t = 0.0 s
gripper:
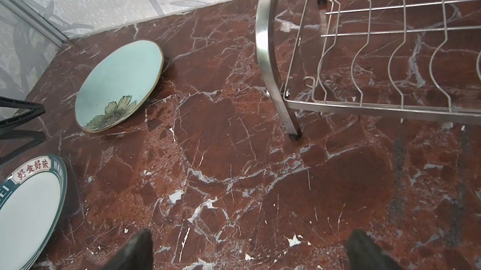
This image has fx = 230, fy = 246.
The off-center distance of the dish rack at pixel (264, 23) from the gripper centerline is 16 millimeters right.
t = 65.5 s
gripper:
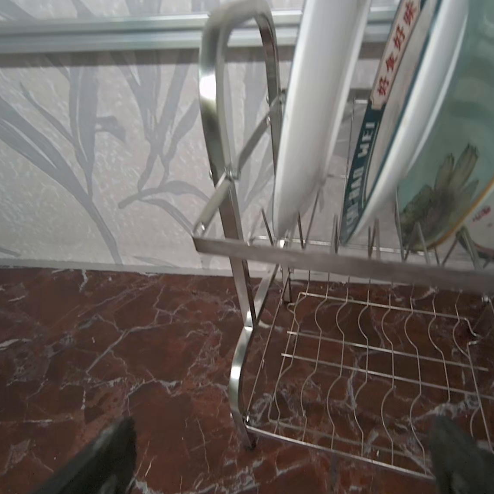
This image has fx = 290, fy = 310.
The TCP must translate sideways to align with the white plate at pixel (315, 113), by 20 millimeters right.
